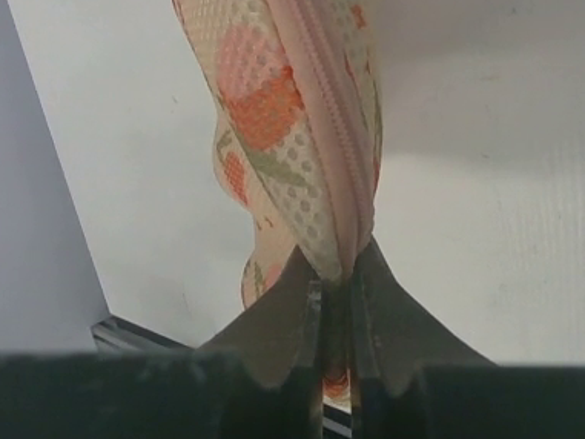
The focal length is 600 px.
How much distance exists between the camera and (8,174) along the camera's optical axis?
0.777 meters

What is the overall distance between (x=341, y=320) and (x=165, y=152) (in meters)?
0.482

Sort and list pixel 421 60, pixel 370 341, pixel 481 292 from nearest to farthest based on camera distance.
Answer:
pixel 370 341
pixel 421 60
pixel 481 292

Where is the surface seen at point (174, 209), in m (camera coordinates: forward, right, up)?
(0.580, -0.111, 0.010)

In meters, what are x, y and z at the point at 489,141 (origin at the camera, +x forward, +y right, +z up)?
(0.307, 0.104, 0.041)

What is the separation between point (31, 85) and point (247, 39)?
75.9 cm

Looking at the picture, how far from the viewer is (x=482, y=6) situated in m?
0.279

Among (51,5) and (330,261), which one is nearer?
(330,261)

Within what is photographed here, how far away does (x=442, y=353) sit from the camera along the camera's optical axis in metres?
0.077

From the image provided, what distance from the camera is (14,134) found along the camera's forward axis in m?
0.777

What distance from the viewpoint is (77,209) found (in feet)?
2.508

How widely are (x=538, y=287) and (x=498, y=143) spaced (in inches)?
3.32

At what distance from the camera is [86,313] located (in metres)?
0.869

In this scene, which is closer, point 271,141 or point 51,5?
point 271,141

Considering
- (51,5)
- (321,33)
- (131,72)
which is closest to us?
(321,33)

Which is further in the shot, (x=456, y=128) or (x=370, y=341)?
(x=456, y=128)

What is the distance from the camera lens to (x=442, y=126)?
32.4cm

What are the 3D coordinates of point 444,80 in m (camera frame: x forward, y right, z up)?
(0.311, 0.082, 0.074)

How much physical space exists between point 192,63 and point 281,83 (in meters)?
0.380

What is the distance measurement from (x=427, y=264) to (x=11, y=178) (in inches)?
23.68

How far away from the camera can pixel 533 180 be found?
0.977 feet

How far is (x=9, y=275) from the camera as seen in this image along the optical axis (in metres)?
0.793

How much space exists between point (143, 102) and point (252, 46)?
0.459 m
